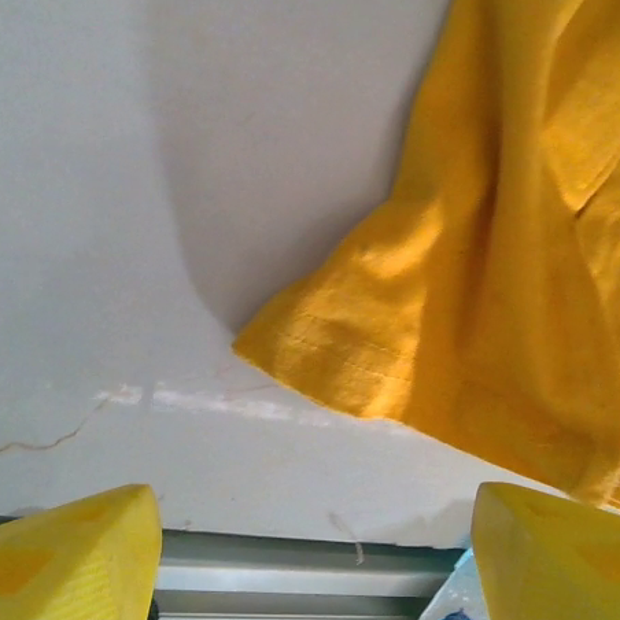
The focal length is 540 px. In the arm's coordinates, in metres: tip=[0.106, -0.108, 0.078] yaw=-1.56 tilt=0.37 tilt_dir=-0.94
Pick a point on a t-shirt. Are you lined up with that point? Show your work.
T-shirt: at (484, 298)
Going straight down, the gripper lands at: (244, 380)
Error right in the picture ≈ 0.073 m
Error up in the picture ≈ 0.020 m
Picture right, in the arm's axes = (cos(yaw), sin(yaw)) = (cos(-1.56), sin(-1.56)) = (0.011, -1.000)
Picture up, in the arm's axes = (-sin(yaw), cos(yaw)) = (1.000, 0.011)
Move = error right × picture right + error up × picture up = 0.073 × (0.011, -1.000) + 0.020 × (1.000, 0.011) = (0.021, -0.073) m
Target = tip + move = (0.106, -0.108) + (0.021, -0.073) = (0.127, -0.181) m
Length of the move = √(0.021² + (-0.073)²) = 0.076 m
Lined up (within 0.02 m)? 0.076 ≥ 0.02, so no
